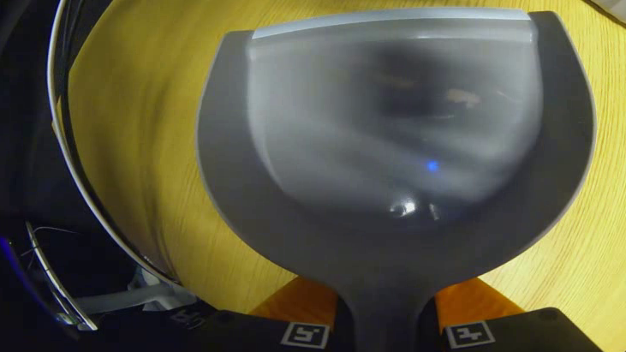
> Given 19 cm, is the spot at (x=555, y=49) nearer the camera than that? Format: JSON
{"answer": true}
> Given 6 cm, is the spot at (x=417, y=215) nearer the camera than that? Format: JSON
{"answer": false}
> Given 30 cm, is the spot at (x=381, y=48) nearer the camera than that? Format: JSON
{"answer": true}
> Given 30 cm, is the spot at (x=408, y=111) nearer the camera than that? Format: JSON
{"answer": true}
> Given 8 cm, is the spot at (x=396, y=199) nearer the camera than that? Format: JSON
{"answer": false}
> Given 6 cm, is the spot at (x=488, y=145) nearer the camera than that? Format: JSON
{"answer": false}
